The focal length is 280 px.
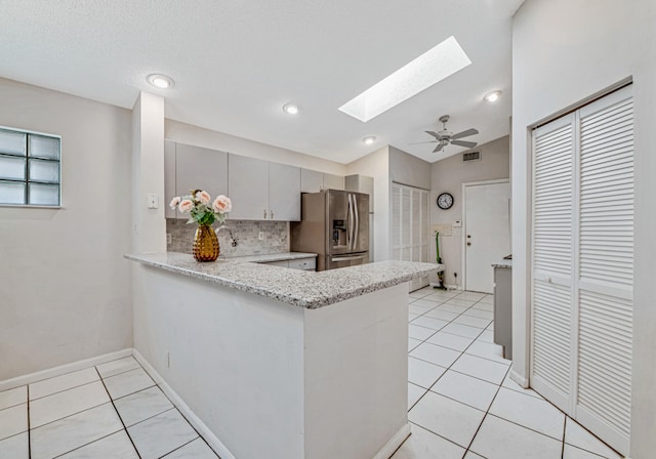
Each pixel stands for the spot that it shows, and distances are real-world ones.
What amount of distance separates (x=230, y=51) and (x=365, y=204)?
2.74m

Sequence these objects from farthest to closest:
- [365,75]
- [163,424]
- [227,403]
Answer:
[365,75], [163,424], [227,403]

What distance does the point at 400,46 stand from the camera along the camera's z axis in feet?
7.72

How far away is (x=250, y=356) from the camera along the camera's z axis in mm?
1281

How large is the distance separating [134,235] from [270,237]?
167 cm

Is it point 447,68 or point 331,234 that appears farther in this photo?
point 331,234

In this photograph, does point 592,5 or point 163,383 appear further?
point 163,383

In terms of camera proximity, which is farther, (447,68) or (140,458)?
(447,68)

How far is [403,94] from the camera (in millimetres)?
3289

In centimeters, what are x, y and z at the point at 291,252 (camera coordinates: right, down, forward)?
(-54, 34, 414)

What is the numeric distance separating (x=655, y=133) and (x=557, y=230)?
0.81 metres

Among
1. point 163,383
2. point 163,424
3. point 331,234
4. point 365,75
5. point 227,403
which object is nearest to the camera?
point 227,403

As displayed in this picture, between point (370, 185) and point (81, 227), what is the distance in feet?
12.2

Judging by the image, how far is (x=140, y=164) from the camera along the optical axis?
2535mm

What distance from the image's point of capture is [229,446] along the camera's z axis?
145 centimetres

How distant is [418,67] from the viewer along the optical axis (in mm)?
3117

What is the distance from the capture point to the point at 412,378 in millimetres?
2334

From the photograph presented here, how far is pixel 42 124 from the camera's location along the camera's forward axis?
2.33 metres

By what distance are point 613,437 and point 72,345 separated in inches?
156

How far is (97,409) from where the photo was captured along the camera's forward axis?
195 centimetres

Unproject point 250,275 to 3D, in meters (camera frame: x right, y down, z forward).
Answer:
(-0.37, 0.22, 1.35)

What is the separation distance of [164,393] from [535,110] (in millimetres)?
3430

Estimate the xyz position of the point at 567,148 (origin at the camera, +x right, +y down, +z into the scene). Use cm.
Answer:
(158, -54, 186)
